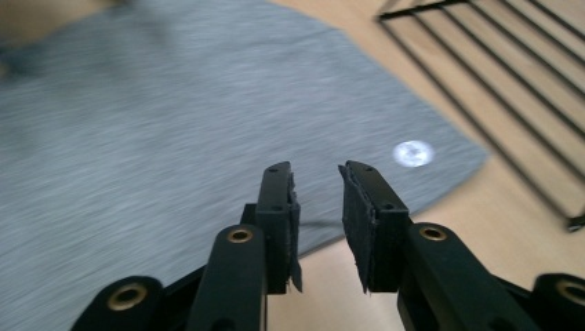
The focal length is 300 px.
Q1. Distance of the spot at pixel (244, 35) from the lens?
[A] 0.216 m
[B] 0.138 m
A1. [A] 0.216 m

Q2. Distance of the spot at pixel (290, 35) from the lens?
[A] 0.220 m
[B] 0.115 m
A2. [A] 0.220 m

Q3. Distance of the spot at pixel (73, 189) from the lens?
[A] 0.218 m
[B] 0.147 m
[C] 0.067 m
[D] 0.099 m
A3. [B] 0.147 m

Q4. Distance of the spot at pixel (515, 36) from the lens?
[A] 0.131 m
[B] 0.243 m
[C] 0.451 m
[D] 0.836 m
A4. [B] 0.243 m

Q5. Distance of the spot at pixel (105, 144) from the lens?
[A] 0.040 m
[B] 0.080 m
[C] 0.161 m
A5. [C] 0.161 m

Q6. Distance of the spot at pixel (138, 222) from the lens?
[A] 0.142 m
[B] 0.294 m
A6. [A] 0.142 m

